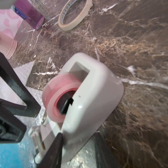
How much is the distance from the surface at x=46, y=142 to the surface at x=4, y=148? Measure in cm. 9.0 cm
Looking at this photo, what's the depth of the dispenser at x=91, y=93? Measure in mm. 76 mm
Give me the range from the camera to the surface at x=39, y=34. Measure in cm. 30.6 cm
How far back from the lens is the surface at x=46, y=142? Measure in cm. 10.5 cm
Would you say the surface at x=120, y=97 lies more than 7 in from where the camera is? Nope
